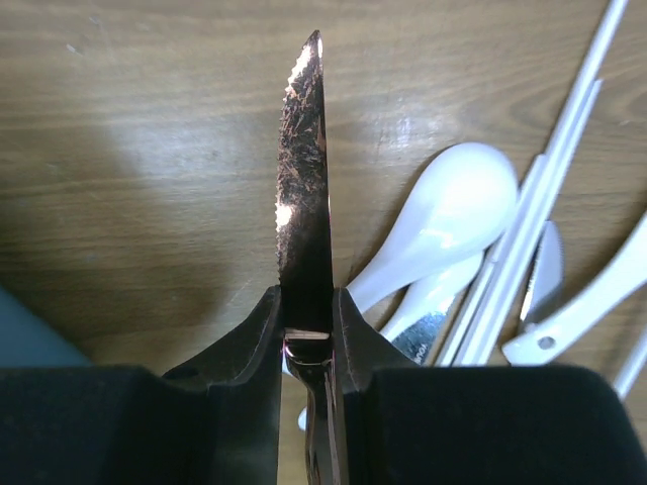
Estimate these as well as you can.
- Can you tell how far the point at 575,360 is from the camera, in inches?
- Maybe 7.6 in.
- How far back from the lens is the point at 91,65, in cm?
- Somewhere near 16.6 cm.
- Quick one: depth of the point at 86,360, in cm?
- Around 18.1 cm.
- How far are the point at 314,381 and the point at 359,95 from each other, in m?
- Around 0.116 m.
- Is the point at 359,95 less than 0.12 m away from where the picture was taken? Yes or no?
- No.
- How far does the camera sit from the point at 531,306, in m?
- Roughly 0.186 m.
